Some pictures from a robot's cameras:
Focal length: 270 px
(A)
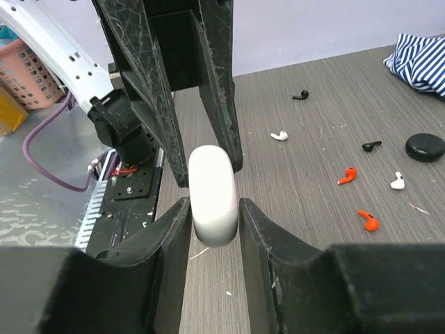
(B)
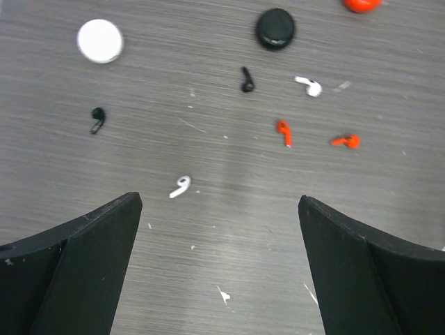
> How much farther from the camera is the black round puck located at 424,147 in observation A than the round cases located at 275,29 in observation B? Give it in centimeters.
7.5 centimetres
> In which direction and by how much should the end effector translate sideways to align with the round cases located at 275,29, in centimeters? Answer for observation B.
Right 6.3 centimetres
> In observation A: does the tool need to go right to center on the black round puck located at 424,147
Yes
